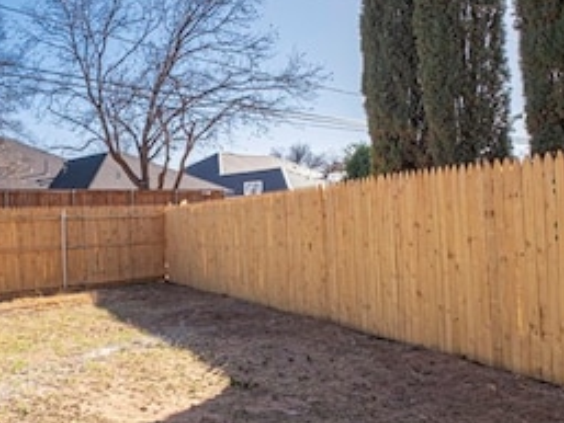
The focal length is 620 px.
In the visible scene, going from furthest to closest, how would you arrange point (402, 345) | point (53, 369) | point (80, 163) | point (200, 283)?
point (80, 163)
point (200, 283)
point (402, 345)
point (53, 369)

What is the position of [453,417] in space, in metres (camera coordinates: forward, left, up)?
(4.07, -0.99, -1.26)

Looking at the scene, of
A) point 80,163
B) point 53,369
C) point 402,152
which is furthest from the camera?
point 80,163

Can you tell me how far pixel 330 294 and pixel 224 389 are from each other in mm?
3017

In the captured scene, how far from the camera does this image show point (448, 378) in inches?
196

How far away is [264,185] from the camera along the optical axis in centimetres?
3298

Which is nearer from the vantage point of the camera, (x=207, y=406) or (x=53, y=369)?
(x=207, y=406)

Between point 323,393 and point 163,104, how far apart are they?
16.3m

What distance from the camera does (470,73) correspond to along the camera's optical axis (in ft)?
23.0

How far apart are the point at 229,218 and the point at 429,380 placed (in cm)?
573

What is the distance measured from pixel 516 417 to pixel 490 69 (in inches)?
159

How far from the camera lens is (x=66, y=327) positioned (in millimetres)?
7396

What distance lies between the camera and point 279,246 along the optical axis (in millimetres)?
8681

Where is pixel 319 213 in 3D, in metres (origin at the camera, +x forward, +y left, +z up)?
(7.68, -0.37, -0.04)

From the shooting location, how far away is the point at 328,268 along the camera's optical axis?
755 centimetres

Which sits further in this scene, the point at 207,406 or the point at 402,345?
the point at 402,345

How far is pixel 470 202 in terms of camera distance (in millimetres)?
5485

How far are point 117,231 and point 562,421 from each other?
31.4 ft

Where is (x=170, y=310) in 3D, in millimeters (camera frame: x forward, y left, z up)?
(8930, 1681, -1460)

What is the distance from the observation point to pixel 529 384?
479 centimetres

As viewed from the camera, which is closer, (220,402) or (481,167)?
(220,402)

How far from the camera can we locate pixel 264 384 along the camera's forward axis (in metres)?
4.81

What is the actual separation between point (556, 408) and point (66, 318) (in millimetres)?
5999
